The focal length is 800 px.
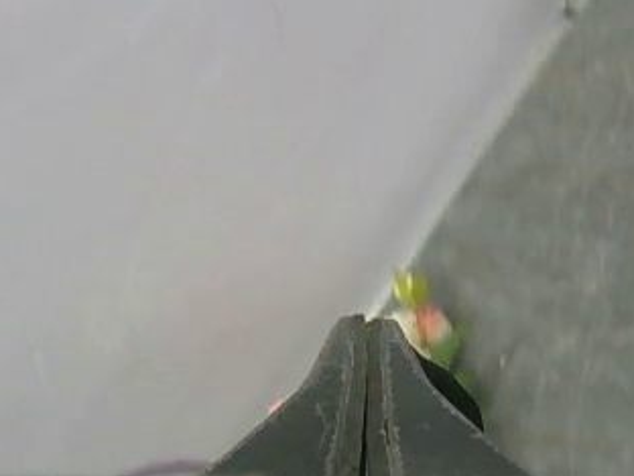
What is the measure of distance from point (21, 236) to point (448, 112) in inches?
15.46

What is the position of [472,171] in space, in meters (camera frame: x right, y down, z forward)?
(0.139, -0.059, 0.697)

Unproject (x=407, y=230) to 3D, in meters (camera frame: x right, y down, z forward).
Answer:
(0.090, -0.007, 0.779)

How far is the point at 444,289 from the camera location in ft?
2.160

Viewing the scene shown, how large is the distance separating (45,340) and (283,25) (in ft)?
1.056

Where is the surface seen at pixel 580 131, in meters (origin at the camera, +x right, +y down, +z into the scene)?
(0.213, -0.086, 0.625)

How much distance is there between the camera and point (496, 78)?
2.503 feet

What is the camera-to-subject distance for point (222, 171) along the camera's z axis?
2.228 feet

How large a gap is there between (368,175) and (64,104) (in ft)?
0.905

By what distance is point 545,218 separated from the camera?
1.998 ft

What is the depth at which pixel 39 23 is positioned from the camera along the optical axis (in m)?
0.580

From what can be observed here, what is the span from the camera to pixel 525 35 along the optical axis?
761 mm

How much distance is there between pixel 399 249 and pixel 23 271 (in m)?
0.343

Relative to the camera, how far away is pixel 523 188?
0.643 meters

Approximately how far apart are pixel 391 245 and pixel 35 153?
337 mm

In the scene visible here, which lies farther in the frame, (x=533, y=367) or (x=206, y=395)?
(x=206, y=395)

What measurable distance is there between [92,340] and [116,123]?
7.30 inches

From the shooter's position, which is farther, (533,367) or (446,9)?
(446,9)

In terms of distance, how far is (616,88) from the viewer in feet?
2.021

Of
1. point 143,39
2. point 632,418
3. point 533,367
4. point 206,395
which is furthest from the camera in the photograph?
point 206,395

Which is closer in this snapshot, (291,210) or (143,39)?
(143,39)

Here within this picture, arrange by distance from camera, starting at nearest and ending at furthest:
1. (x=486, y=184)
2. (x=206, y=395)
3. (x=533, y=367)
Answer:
(x=533, y=367) < (x=486, y=184) < (x=206, y=395)

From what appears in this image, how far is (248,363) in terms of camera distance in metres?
0.755
